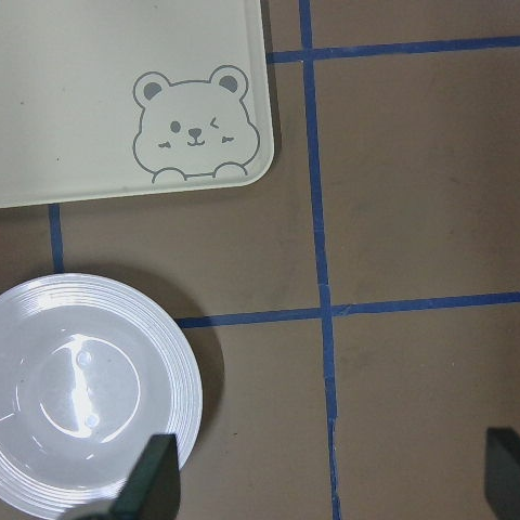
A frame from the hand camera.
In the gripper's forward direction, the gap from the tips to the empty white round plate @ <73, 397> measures 30 centimetres.
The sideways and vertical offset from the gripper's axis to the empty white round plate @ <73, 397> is 22 centimetres left and 10 centimetres down.
